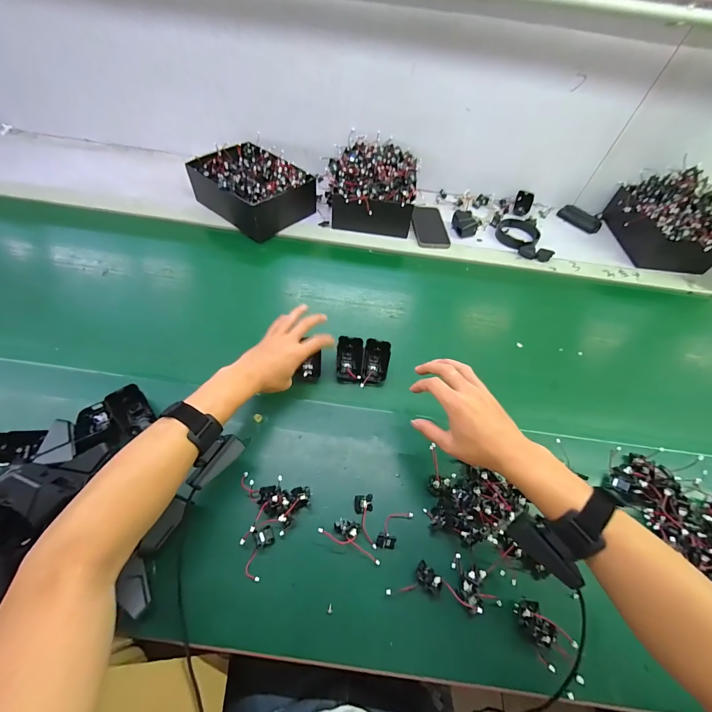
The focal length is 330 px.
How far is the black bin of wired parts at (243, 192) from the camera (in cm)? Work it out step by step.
Edge pixels: (203, 156), (301, 221)
Actual size ≈ 27.1 cm
Size in the image = √((301 - 203)² + (221 - 156)²) = 118 px
Depth = focal length · actual size / size in the image = 330 · 27.1 / 118 = 75.8 cm
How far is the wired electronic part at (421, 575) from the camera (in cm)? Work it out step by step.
Edge pixels: (386, 590), (441, 589)
Actual size ≈ 6.5 cm
Size in the image = √((441 - 386)² + (590 - 589)²) = 55 px
Depth = focal length · actual size / size in the image = 330 · 6.5 / 55 = 39.0 cm
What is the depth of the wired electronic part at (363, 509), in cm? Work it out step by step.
Edge pixels: (369, 494), (374, 548)
Actual size ≈ 7.0 cm
Size in the image = √((374 - 369)² + (548 - 494)²) = 54 px
Depth = focal length · actual size / size in the image = 330 · 7.0 / 54 = 42.8 cm
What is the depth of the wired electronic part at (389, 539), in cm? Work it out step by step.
Edge pixels: (403, 513), (380, 548)
Actual size ≈ 5.4 cm
Size in the image = √((403 - 380)² + (548 - 513)²) = 42 px
Depth = focal length · actual size / size in the image = 330 · 5.4 / 42 = 42.4 cm
